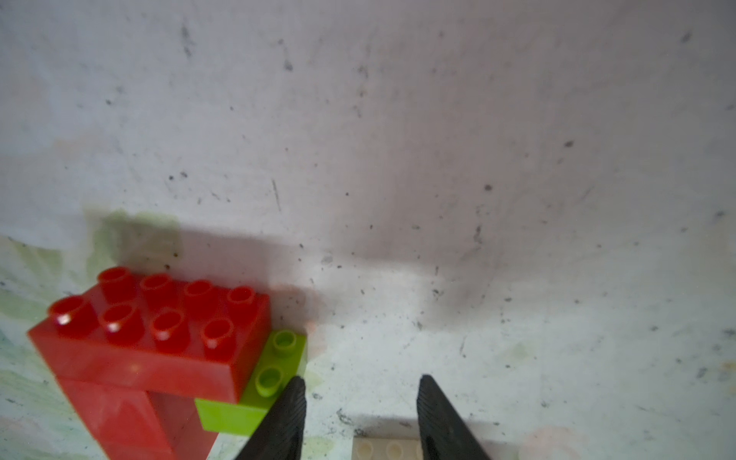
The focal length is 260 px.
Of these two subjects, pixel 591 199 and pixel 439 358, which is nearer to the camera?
pixel 591 199

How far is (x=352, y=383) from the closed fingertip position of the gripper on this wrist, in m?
0.037

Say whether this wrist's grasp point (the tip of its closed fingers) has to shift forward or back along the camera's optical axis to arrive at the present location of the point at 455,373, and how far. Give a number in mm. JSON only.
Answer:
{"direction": "forward", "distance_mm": 23}

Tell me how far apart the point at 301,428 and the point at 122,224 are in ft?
0.313

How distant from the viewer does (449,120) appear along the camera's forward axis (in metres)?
0.073

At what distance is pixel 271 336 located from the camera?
0.109 metres

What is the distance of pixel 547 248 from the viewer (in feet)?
0.288

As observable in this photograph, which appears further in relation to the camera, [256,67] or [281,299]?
[281,299]

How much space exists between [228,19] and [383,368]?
13.0cm

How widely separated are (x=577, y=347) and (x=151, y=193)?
0.566 feet

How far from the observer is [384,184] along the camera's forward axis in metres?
0.082

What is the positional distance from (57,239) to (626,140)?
197mm

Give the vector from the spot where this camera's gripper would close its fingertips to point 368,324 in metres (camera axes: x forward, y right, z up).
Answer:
(0.014, 0.002, 0.017)

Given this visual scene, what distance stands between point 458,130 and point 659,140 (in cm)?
5.4

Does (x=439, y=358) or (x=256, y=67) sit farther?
(x=439, y=358)

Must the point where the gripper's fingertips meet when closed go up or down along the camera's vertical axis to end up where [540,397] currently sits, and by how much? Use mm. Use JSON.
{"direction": "down", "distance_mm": 18}

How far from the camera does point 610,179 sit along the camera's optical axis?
7.6 centimetres

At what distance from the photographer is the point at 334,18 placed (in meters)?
0.064

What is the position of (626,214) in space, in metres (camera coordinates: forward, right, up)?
(0.080, 0.083, 0.008)

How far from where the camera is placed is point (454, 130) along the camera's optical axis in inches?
2.90

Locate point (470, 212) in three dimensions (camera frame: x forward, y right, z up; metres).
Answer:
(0.084, 0.036, 0.008)

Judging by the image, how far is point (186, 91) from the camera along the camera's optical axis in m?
0.074

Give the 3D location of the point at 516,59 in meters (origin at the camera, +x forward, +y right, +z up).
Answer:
(0.065, 0.039, 0.043)

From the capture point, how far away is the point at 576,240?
0.280 ft

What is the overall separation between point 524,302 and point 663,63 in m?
0.073
